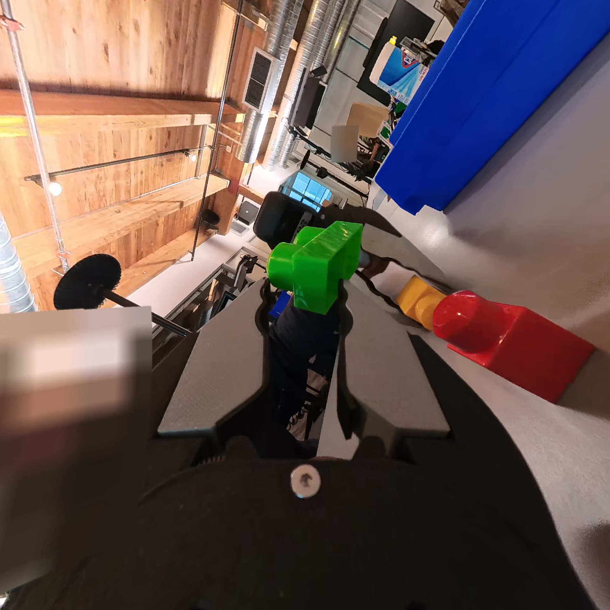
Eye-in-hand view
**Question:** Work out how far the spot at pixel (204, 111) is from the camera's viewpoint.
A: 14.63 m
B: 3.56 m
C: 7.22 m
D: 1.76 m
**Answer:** B

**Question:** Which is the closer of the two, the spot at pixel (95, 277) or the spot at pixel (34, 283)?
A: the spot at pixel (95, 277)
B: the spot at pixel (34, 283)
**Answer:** A

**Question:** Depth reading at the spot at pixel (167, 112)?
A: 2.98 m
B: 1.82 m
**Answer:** A

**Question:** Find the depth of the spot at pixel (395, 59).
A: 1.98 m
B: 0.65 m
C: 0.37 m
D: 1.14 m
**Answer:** B

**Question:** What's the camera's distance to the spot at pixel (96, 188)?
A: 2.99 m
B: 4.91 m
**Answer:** A

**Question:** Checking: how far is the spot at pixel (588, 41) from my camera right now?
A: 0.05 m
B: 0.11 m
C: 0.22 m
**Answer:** C

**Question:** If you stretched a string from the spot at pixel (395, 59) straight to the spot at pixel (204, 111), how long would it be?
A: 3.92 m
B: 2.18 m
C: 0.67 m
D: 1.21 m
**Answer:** A

